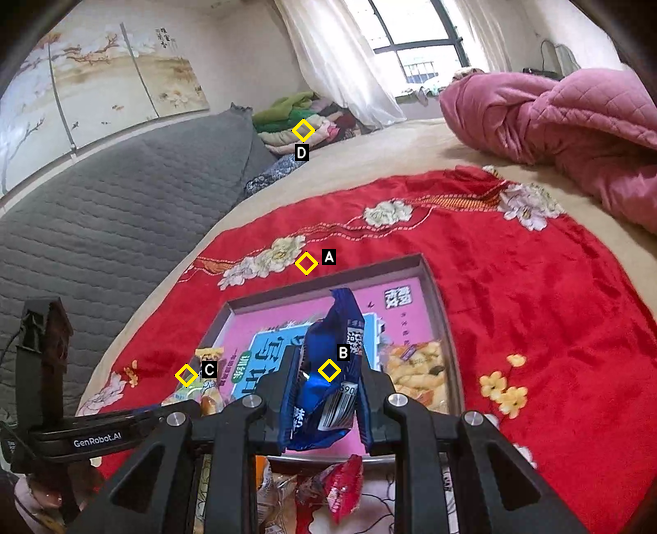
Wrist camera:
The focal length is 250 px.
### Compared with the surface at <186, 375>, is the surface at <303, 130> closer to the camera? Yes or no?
no

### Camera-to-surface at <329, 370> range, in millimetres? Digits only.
101

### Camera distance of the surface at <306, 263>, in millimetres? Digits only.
420

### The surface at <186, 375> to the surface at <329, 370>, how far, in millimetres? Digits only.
263

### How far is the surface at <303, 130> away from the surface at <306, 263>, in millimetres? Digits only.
1584

